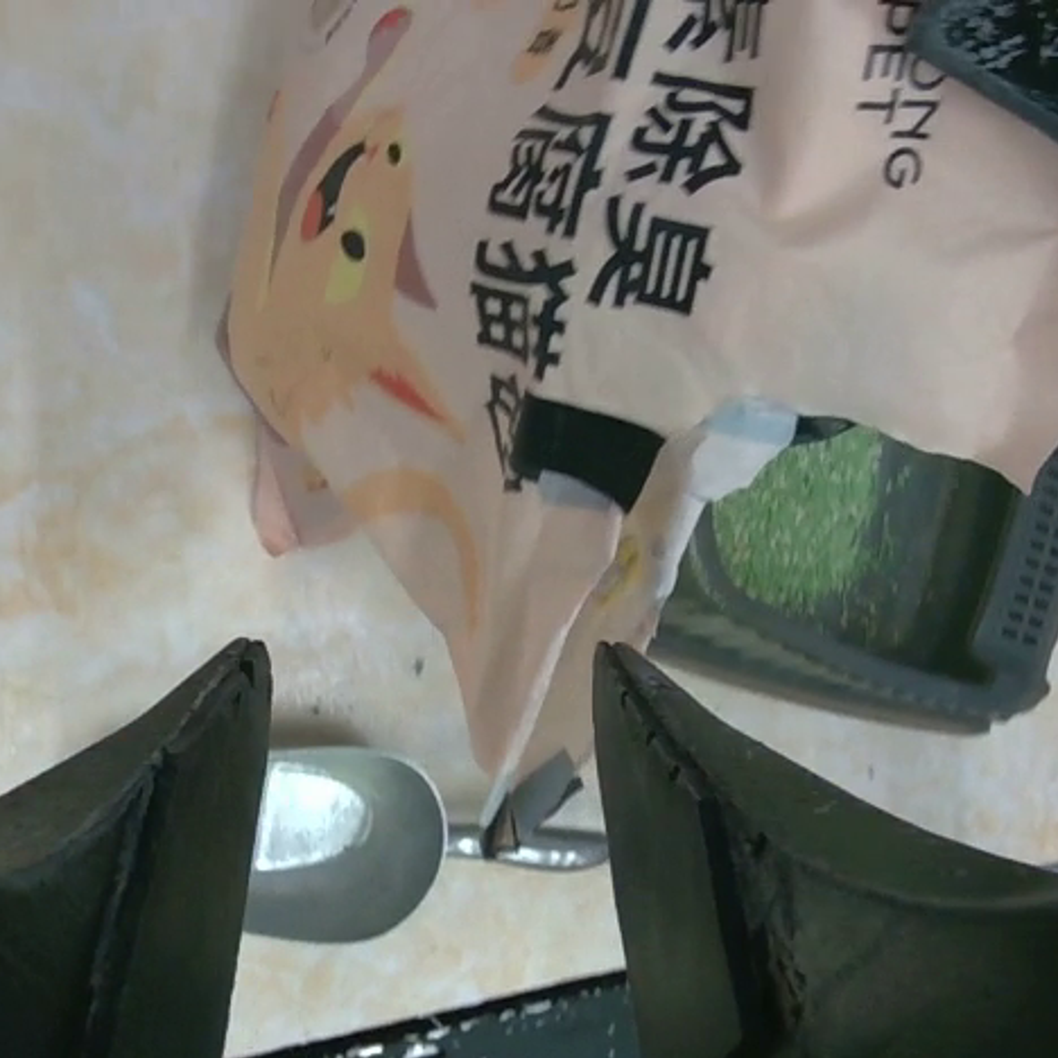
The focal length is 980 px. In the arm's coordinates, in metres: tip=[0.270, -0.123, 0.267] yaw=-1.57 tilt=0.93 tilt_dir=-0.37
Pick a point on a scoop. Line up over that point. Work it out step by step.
Scoop: at (358, 835)
Going straight down, the gripper lands at: (140, 576)
Gap right in the image ≈ 0.092 m
Gap up in the image ≈ -0.116 m
Image right, in the arm's axes = (cos(yaw), sin(yaw)) = (cos(-1.57), sin(-1.57)) = (0.001, -1.000)
Image up, in the arm's axes = (-sin(yaw), cos(yaw)) = (1.000, 0.001)
Move = gap right × image right + gap up × image up = 0.092 × (0.001, -1.000) + (-0.116) × (1.000, 0.001) = (-0.116, -0.092) m
New position = tip + move = (0.270, -0.123) + (-0.116, -0.092) = (0.154, -0.215) m
Length of the move = √((-0.116)² + (-0.092)²) = 0.148 m
Lined up before the move (within 0.02 m)? 0.148 ≥ 0.02, so no
